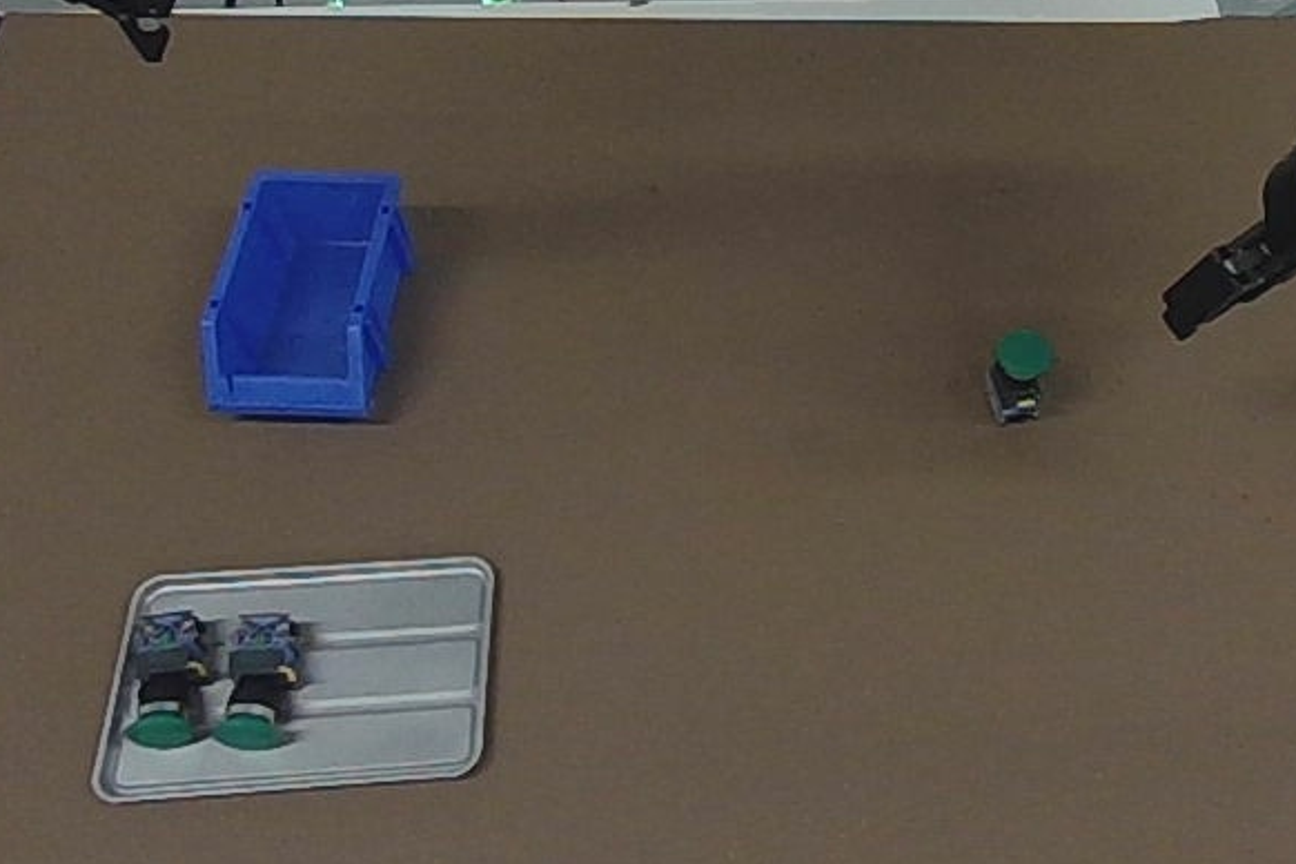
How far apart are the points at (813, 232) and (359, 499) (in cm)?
39.8
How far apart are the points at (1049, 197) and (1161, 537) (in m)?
0.308
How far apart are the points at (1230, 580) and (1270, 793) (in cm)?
14.3
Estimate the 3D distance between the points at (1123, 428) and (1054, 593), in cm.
14.4
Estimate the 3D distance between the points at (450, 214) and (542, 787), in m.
0.467
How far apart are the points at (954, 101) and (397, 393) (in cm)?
52.2
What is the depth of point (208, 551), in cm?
93.5
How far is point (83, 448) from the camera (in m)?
0.977
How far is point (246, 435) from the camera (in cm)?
98.7
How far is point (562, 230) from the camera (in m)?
1.101
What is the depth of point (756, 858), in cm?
82.7
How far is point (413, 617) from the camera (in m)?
0.906
